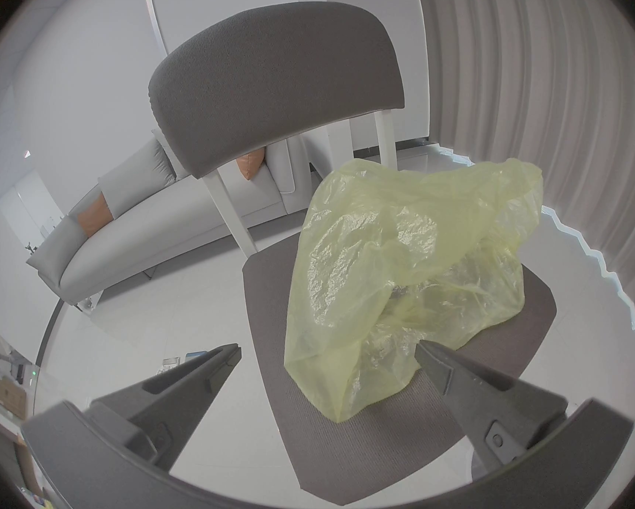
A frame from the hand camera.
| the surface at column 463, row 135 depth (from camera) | 1156 mm |
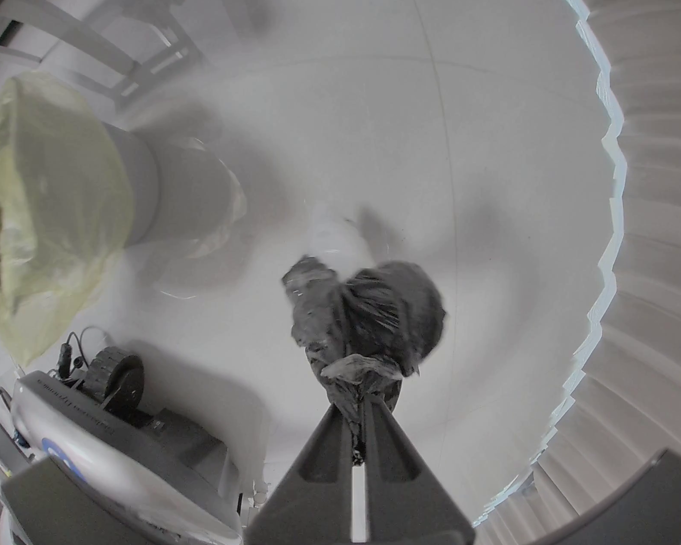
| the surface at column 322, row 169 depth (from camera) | 297 mm |
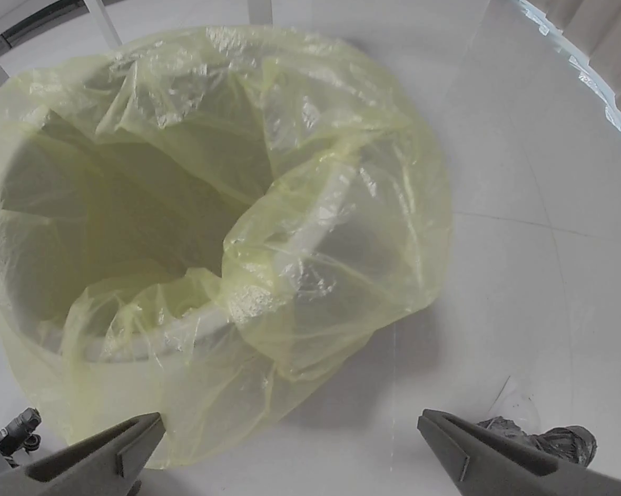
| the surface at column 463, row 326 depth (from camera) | 329 mm |
